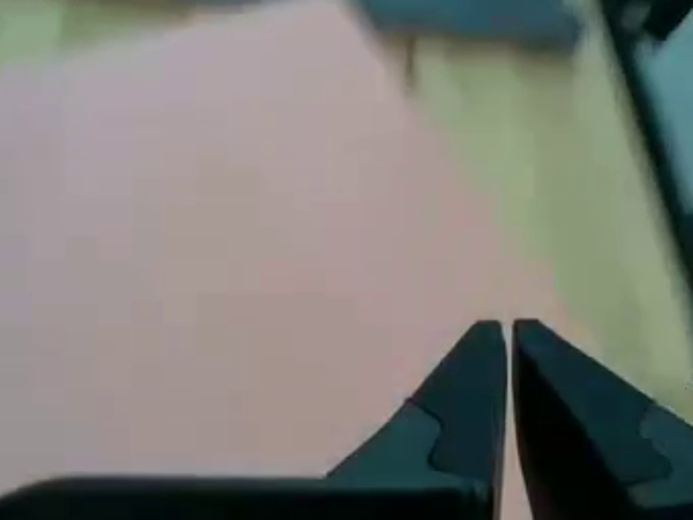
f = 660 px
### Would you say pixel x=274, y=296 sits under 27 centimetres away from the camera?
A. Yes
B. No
A

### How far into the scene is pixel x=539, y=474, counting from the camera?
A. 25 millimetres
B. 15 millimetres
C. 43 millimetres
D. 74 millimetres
D

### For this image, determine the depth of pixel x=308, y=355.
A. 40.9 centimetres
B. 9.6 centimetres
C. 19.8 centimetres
C

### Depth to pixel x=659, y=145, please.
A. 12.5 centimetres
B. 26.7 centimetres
B

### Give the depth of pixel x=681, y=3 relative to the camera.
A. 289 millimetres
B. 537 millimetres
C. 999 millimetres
B

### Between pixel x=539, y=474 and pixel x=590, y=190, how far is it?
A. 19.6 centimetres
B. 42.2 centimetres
A

